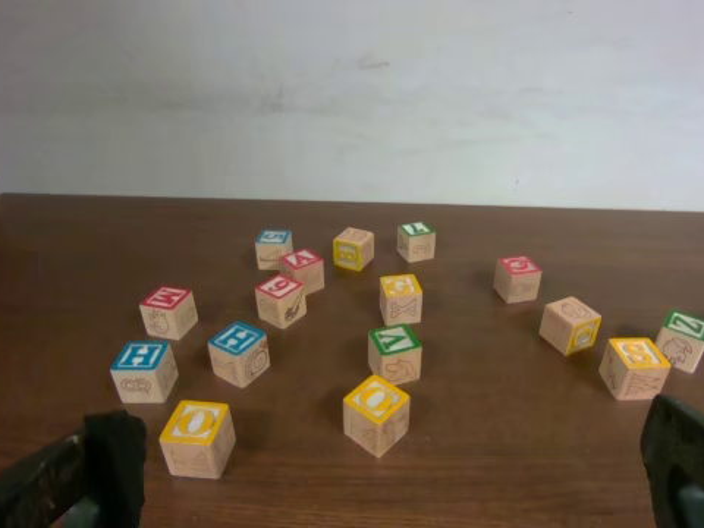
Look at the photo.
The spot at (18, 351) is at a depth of 15.4 inches.
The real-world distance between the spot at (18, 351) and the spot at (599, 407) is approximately 17.5 inches.
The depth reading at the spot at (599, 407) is 12.6 inches.
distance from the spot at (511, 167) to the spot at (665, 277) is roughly 8.8 inches
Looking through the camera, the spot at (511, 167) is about 23.5 inches away.
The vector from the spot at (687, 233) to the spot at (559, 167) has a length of 6.6 inches.
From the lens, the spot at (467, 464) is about 11.2 inches away.
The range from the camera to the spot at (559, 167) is 23.3 inches.
